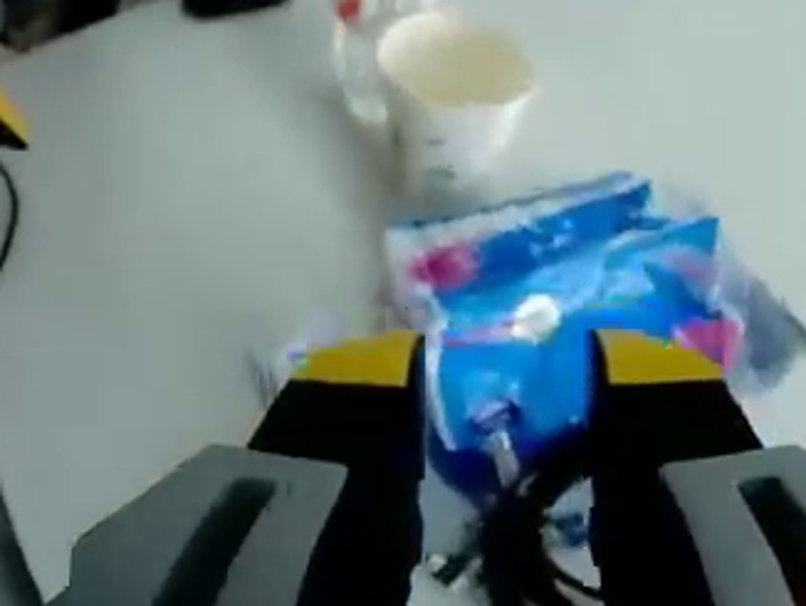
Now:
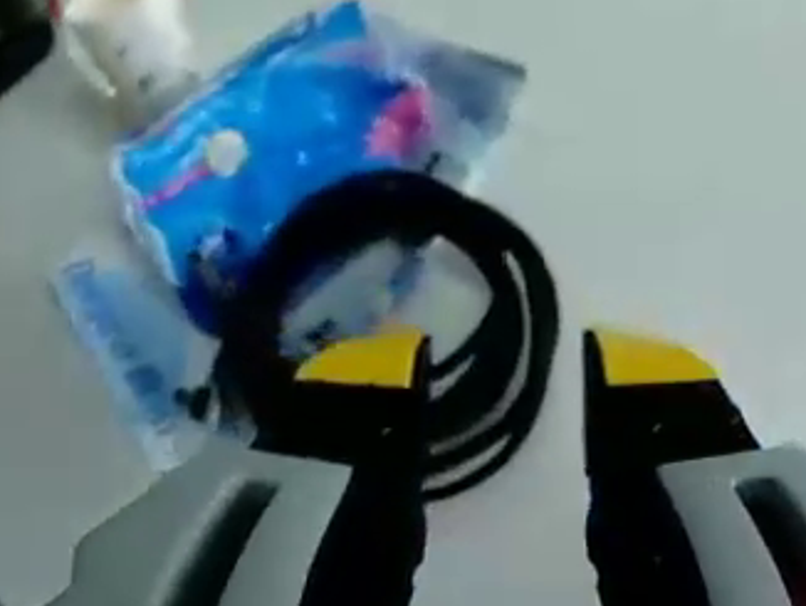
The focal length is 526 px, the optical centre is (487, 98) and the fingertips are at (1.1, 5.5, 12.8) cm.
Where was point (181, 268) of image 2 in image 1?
[458, 429]
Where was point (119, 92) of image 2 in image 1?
[395, 148]
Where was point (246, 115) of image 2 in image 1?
[572, 291]
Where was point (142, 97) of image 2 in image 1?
[425, 178]
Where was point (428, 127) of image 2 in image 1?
[723, 364]
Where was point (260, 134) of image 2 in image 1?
[574, 310]
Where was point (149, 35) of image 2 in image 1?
[470, 136]
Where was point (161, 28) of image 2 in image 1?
[489, 137]
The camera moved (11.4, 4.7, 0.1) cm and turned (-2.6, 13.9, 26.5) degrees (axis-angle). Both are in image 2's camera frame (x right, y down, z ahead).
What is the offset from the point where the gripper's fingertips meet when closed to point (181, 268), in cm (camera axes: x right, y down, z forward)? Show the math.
In image 1: (458, 429)
Lens distortion: too large to triangulate
Depth by eye ≈ 16.1 cm
Right of the camera ≈ -11.2 cm
Down from the camera ≈ 6.2 cm
From the fingertips = (right, down, depth) - fingertips = (-11.2, 6.2, 16.1) - (1.1, 5.5, 12.8) = (-12.3, 0.7, 3.3) cm
Between the fingers? no
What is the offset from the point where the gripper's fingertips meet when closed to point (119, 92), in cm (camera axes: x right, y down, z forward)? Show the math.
In image 1: (395, 148)
Lens distortion: too large to triangulate
Depth by eye ≈ 22.7 cm
Right of the camera ≈ -19.3 cm
Down from the camera ≈ -0.3 cm
From the fingertips = (right, down, depth) - fingertips = (-19.3, -0.3, 22.7) - (1.1, 5.5, 12.8) = (-20.4, -5.8, 9.9) cm
Between the fingers? no
